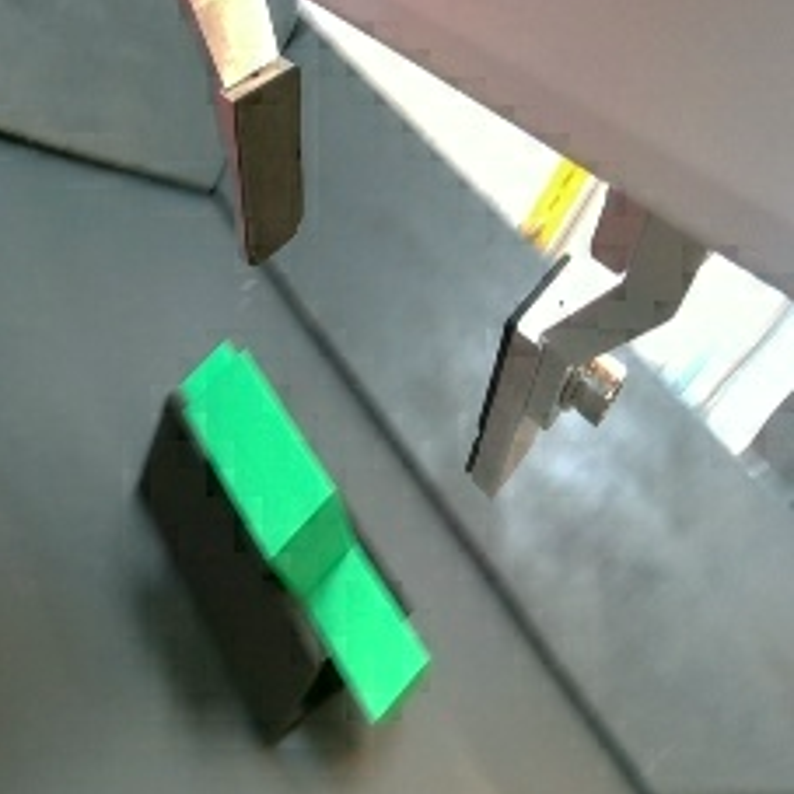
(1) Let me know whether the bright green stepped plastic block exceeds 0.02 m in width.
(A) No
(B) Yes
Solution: (B)
